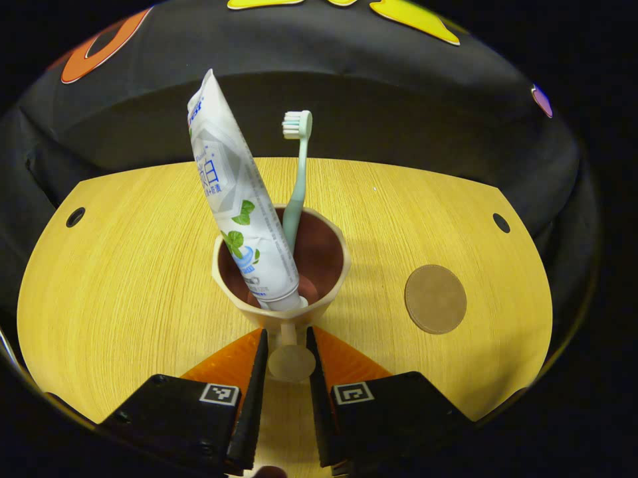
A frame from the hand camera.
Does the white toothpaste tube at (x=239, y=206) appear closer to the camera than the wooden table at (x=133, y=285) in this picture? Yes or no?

yes

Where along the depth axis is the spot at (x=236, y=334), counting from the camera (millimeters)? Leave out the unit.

152

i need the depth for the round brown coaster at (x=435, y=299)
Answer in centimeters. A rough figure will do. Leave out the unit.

20

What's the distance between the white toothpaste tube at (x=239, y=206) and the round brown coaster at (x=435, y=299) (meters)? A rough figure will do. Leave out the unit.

0.22

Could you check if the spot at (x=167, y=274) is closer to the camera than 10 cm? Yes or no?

no

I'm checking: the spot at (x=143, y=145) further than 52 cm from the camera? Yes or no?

no

